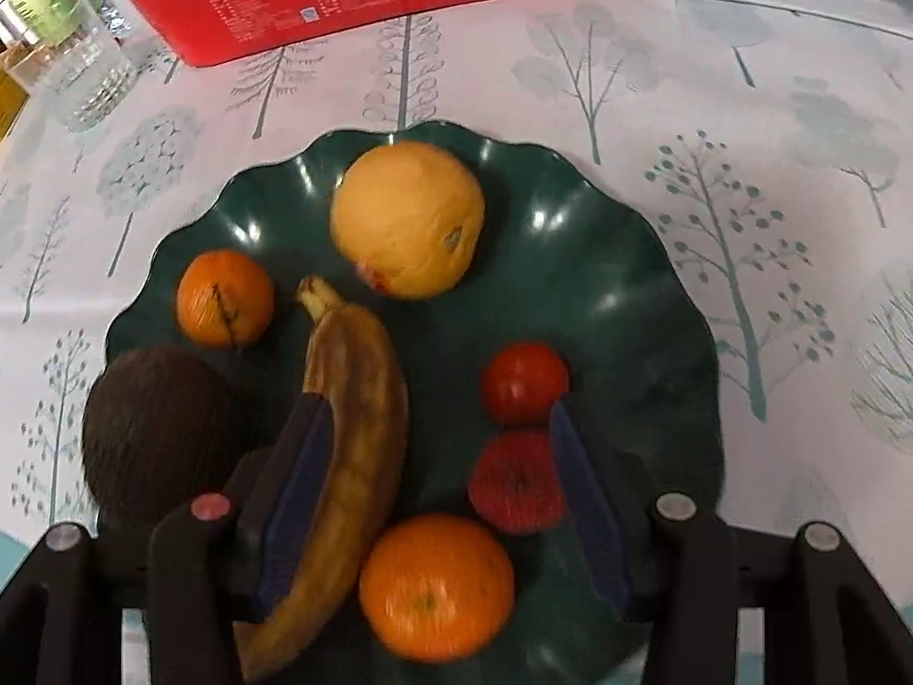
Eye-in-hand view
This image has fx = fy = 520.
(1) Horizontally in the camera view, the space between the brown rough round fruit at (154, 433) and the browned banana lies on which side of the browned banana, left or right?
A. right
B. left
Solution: B. left
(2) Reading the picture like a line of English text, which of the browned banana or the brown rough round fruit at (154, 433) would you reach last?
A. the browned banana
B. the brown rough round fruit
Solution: A. the browned banana
